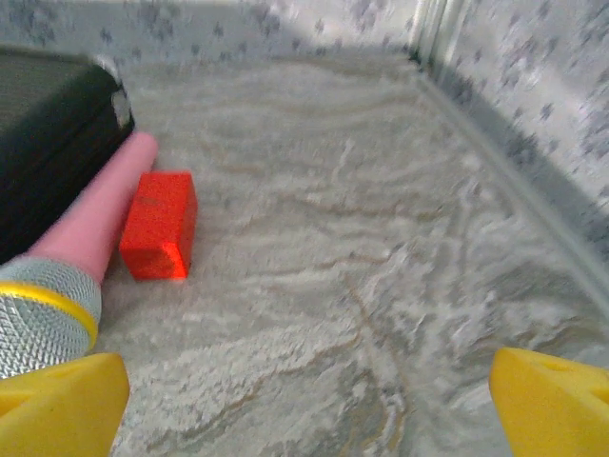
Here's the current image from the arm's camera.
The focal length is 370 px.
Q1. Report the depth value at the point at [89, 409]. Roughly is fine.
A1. ~8 cm.

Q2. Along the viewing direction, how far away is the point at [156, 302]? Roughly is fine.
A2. ~20 cm.

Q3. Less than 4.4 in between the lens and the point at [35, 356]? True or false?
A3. False.

